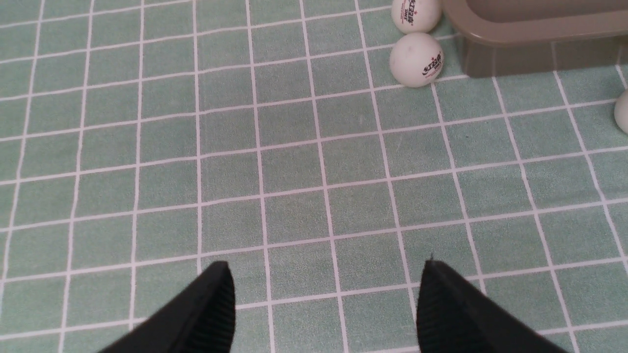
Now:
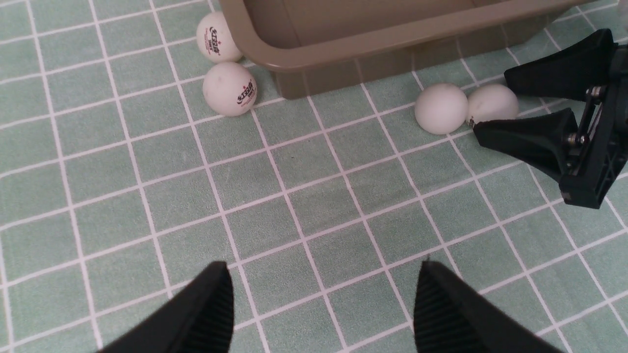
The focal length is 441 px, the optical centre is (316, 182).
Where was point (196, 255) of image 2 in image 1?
[360, 213]
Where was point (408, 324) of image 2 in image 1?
[567, 330]
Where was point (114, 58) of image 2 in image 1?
[310, 19]
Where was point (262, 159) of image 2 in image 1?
[435, 133]
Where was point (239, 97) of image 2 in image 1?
[426, 68]
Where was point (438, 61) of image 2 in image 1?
out of view
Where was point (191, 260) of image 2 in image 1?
[354, 216]
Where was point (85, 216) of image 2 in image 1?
[269, 159]
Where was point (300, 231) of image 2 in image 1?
[464, 211]
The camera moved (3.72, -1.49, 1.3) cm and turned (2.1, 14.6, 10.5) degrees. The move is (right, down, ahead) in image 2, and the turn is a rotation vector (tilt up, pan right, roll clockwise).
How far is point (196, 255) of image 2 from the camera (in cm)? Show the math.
In image 1: (360, 213)
Lens distortion: small
Corrected for the turn = (360, 213) rotated by (-2.1, -14.6, -10.5) degrees = (254, 231)
Disparity in x = 254 - 196 = 58 px
Pixels from centre = 254 - 316 = -62 px
Depth = (focal length * move right - pixels from centre * move ahead) / disparity = (441 * 3.72 - (-62) * 1.3) / 58 = (1640.52 - (-80.6)) / 58 = 1721.12 / 58 = 29.7 cm
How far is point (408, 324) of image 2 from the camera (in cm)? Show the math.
In image 1: (567, 330)
Lens distortion: small
Corrected for the turn = (567, 330) rotated by (-2.1, -14.6, -10.5) degrees = (458, 297)
Disparity in x = 458 - 408 = 50 px
Pixels from centre = 458 - 316 = 142 px
Depth = (focal length * move right - pixels from centre * move ahead) / disparity = (441 * 3.72 - 142 * 1.3) / 50 = (1640.52 - 184.6) / 50 = 1455.92 / 50 = 29.1 cm
